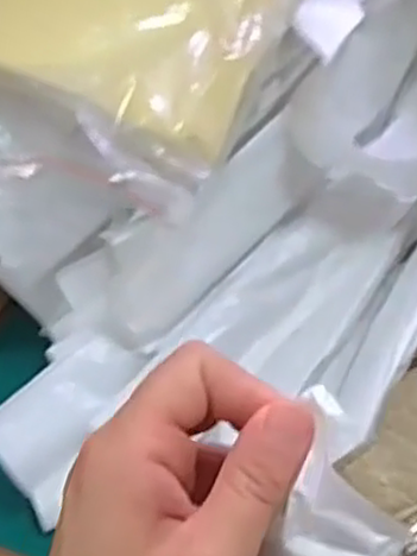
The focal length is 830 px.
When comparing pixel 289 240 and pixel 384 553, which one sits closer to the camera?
pixel 384 553

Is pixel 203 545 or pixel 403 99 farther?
pixel 403 99

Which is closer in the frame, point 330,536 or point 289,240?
point 330,536

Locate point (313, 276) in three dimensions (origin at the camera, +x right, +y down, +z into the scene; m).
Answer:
(0.068, -0.001, 0.544)

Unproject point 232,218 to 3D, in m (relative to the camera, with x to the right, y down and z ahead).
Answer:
(0.016, -0.039, 0.544)

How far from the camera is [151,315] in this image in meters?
0.51

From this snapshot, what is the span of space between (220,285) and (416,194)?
6.16 inches

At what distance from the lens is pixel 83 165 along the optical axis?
47.7cm

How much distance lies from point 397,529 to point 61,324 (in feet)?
1.05

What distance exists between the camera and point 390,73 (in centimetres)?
65.5

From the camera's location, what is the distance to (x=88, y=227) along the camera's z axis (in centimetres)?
53.4

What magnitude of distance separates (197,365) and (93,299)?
10.90 inches

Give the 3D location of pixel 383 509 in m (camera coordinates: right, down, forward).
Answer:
(0.048, 0.063, 0.225)

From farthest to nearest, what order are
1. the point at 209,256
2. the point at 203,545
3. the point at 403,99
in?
the point at 403,99 > the point at 209,256 > the point at 203,545

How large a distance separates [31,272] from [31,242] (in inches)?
0.77

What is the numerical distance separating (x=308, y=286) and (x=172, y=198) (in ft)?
0.44

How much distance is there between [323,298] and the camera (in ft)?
1.76

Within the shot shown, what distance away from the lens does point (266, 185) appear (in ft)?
1.82

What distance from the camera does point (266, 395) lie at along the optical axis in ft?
0.80

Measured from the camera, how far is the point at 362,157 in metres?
0.56

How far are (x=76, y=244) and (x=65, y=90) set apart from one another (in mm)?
104

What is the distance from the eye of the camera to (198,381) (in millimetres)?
240

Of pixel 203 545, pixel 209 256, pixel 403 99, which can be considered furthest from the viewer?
pixel 403 99
